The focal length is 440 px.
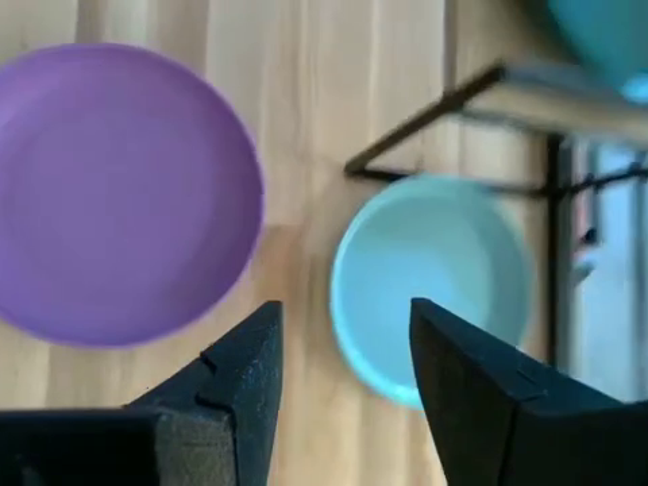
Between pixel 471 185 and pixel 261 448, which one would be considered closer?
pixel 261 448

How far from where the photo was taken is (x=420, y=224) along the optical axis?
37.4cm

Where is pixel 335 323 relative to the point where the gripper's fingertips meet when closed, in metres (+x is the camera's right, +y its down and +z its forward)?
(0.002, 0.041, 0.216)

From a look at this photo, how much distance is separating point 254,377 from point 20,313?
0.259 meters

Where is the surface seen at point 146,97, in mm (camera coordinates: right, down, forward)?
(-127, -104, 308)

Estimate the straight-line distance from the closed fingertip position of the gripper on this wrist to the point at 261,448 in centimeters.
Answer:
4.1

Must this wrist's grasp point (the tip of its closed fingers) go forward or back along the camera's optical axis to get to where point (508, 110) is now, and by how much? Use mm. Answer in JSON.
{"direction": "forward", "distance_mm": 101}

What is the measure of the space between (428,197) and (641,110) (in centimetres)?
17.3

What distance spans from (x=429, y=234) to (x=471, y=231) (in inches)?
1.66

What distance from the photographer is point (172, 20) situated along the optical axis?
317mm

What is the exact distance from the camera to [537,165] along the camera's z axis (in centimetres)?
42.2

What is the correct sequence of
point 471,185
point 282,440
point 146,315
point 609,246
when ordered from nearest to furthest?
point 146,315 < point 282,440 < point 471,185 < point 609,246

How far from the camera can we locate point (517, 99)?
0.199 meters

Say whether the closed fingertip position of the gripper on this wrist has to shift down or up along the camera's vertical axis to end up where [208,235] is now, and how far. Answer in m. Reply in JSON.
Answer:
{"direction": "up", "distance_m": 0.024}

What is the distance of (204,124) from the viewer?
1.035 feet

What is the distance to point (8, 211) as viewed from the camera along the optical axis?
0.904 feet

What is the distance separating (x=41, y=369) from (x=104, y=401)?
4.6 cm

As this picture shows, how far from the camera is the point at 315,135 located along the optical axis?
0.349 metres

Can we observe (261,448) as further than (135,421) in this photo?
Yes

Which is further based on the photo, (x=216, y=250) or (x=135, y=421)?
(x=216, y=250)

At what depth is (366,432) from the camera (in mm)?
351

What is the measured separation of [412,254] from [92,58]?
0.913 ft

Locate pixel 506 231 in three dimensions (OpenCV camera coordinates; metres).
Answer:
(0.159, -0.010, 0.388)

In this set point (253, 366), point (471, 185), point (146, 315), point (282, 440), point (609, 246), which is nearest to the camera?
point (253, 366)

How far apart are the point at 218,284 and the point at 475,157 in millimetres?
255

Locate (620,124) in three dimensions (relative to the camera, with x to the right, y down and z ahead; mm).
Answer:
(147, -59, 222)

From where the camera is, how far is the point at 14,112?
0.279 metres
